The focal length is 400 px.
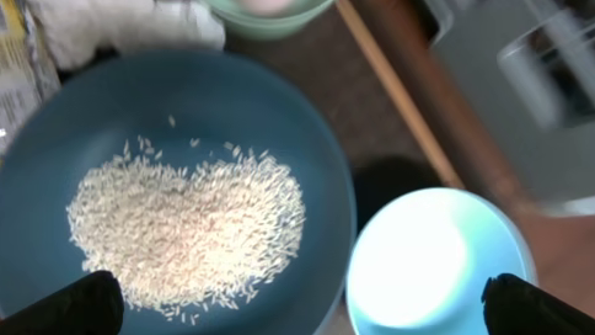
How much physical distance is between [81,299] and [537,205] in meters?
0.318

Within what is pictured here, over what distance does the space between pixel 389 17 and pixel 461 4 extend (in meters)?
0.061

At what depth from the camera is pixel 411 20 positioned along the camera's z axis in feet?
1.008

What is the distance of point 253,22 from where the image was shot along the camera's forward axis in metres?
0.248

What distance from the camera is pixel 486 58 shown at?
0.871 ft

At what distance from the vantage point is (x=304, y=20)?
259mm

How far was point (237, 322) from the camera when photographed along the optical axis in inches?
10.33

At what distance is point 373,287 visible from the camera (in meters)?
0.273

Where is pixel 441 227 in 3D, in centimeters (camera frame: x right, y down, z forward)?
(9.8, 4.0, 27.1)

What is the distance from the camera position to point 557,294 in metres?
0.296

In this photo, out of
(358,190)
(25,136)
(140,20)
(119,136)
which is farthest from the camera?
(358,190)

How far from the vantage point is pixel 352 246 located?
0.772 ft

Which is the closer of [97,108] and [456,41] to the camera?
[97,108]

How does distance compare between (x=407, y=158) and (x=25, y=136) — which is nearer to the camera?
(x=25, y=136)

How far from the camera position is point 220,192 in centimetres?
27.5

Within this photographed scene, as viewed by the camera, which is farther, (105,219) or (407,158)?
(407,158)

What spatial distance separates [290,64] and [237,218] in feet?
0.386

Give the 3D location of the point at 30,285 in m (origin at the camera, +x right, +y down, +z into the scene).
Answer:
(-0.156, 0.069, 0.236)

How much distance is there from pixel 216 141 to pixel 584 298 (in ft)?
0.973

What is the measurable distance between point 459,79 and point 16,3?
12.07 inches

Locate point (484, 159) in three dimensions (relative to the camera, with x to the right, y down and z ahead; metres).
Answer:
(0.144, -0.006, 0.303)

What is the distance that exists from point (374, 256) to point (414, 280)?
3.6 centimetres

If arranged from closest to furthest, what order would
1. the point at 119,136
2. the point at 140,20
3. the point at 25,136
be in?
the point at 25,136 < the point at 140,20 < the point at 119,136
